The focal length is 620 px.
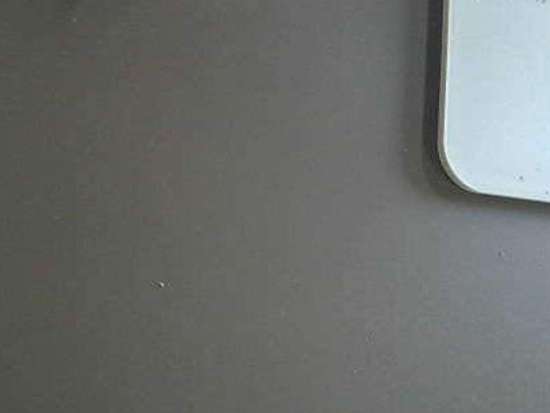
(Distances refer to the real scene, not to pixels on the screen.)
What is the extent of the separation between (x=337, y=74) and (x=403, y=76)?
5.3cm

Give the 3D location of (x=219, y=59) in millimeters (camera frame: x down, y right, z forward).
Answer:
(-94, -35, 397)

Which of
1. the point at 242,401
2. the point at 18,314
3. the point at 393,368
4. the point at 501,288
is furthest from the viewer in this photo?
the point at 501,288

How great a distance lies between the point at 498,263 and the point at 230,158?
212 mm

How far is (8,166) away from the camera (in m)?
0.348

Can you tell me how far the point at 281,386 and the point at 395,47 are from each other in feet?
0.809

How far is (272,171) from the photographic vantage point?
0.400 meters

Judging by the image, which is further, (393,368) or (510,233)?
(510,233)

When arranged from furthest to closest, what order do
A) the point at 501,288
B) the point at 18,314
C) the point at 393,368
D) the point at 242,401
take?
the point at 501,288, the point at 393,368, the point at 242,401, the point at 18,314

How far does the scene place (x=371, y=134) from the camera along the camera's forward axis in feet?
1.402

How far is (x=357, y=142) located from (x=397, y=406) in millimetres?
178

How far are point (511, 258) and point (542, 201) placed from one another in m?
0.049

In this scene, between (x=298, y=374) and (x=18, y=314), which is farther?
(x=298, y=374)

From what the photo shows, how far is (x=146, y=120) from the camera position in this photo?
1.235ft

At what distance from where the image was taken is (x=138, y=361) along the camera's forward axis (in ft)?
1.173

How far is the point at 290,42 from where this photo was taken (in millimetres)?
415

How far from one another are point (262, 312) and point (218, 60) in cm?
16.1

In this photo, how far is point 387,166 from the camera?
1.405ft

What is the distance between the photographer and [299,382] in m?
0.388

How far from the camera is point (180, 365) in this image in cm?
36.5

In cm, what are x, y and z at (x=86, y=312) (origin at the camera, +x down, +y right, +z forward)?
(5.9, -10.6, 35.2)

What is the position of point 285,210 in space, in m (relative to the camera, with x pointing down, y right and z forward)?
(0.003, 0.007, 0.399)

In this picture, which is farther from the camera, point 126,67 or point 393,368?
point 393,368
